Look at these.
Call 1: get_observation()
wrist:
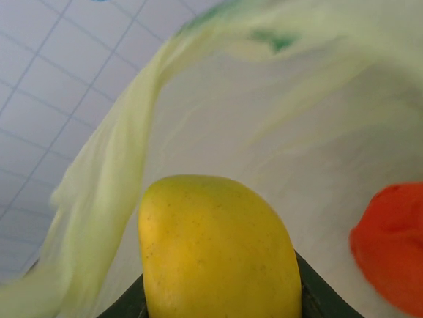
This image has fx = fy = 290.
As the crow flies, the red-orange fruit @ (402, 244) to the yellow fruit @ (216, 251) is 13.0 centimeters.
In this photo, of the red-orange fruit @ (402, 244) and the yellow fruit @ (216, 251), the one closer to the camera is the yellow fruit.
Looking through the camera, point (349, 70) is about 28.8 centimeters away.
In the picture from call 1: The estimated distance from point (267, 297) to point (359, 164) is 21.8 centimeters.
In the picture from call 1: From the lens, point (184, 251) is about 6.4 centimeters away.
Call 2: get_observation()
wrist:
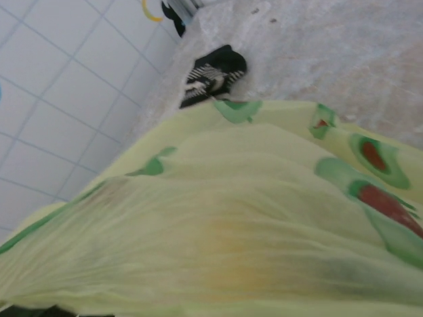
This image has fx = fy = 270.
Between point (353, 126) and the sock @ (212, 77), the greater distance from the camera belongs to the sock @ (212, 77).
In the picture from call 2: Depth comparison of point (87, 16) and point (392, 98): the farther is point (87, 16).
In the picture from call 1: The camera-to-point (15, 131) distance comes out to 48.2 centimeters.
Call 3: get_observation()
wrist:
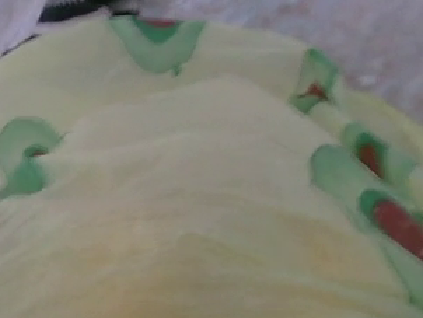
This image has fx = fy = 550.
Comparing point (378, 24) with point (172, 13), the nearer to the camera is point (378, 24).
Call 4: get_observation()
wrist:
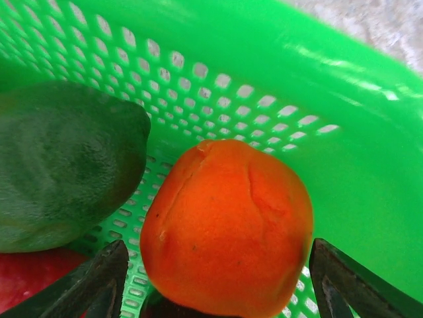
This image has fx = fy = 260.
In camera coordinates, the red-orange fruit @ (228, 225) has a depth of 8.9 centimeters.
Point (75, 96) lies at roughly 9.6 centimeters from the camera.
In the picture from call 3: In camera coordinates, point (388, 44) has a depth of 25.5 centimeters.
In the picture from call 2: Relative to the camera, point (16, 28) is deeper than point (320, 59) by 8.7 centimeters.
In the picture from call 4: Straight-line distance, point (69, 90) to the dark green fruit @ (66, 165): 3.1 centimeters.
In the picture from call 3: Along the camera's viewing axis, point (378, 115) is 23.7 centimeters out.
